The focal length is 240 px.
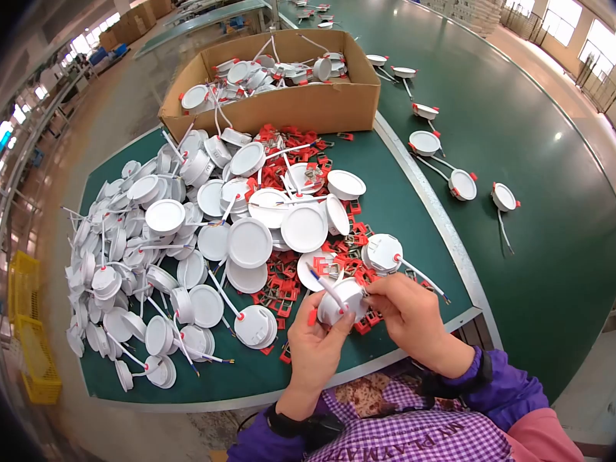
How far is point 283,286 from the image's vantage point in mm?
374

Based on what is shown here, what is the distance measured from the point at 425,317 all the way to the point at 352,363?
6.96 inches

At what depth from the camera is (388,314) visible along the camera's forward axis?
246 mm

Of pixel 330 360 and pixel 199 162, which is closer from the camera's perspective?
pixel 330 360

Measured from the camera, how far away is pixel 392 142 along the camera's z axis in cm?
48.7

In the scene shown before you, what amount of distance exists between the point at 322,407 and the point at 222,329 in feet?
0.72

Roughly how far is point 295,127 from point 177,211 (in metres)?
0.29

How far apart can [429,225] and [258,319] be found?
0.34 meters

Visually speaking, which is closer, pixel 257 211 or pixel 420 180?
pixel 257 211

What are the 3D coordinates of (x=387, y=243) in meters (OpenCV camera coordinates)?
(0.130, 0.020, 0.373)

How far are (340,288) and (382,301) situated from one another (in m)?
0.05

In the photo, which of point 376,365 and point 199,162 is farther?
point 199,162

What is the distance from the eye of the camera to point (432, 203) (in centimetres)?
42.5

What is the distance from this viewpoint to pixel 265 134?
1.459 feet

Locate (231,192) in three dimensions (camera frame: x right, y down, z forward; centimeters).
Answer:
(-12.7, -6.3, 37.6)

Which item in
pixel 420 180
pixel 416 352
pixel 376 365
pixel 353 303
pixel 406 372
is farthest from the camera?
pixel 420 180

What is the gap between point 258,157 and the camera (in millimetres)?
389

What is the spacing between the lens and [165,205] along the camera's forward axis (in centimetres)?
34.9

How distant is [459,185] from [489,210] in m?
0.11

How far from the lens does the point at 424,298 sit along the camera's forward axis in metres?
0.21

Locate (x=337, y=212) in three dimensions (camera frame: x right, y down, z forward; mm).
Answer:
(48, -31, 389)

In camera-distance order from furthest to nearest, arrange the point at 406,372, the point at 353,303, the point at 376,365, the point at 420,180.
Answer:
the point at 420,180
the point at 406,372
the point at 376,365
the point at 353,303

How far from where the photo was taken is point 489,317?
0.33 metres
